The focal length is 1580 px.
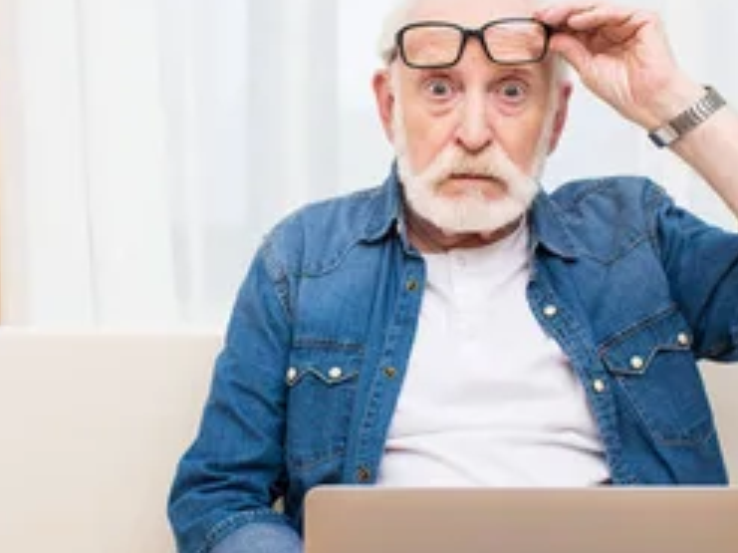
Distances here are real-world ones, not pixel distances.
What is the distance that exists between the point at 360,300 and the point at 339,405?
0.36 feet

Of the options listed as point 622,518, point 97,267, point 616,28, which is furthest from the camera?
point 97,267

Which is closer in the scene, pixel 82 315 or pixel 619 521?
pixel 619 521

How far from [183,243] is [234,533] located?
90 cm

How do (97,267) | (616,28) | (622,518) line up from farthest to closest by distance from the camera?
(97,267) → (616,28) → (622,518)

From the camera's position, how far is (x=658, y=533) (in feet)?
3.76

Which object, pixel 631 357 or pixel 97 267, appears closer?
pixel 631 357

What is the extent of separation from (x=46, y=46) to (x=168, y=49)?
175 mm

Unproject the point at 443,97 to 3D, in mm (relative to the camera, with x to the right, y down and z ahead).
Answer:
(73, -176, 1549)

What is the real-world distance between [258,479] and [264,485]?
0.04 feet

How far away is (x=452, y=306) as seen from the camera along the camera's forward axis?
1.59 m

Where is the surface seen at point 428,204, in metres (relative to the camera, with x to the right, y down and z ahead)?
(0.06, -0.07, 1.55)

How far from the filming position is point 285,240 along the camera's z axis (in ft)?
5.39

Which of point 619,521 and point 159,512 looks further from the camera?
point 159,512

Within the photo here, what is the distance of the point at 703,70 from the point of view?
7.43 ft

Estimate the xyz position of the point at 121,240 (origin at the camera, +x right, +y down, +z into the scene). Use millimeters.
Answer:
(-352, -51, 2233)

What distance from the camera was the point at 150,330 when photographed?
1719mm

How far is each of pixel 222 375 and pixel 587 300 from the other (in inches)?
14.6

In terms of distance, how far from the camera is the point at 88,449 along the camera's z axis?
66.6 inches

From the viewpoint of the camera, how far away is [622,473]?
1.53 meters

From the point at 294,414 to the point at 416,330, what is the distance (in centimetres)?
15

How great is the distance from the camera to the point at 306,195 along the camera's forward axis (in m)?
2.30

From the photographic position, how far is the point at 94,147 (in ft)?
7.32
